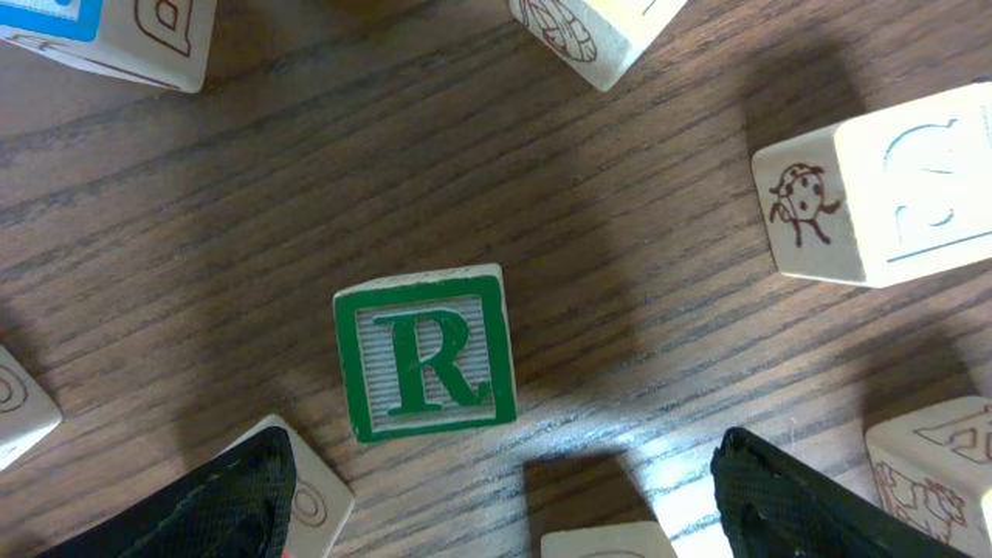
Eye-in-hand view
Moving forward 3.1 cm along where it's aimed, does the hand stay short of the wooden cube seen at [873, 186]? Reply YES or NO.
NO

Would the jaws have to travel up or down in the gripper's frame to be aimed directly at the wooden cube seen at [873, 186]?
up

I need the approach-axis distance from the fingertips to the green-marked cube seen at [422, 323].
roughly 0.005 m

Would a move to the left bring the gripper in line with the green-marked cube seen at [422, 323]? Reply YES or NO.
YES

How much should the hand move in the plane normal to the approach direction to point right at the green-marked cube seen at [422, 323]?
left by 0.013 m, then up by 0.026 m

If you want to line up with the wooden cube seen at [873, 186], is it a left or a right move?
right

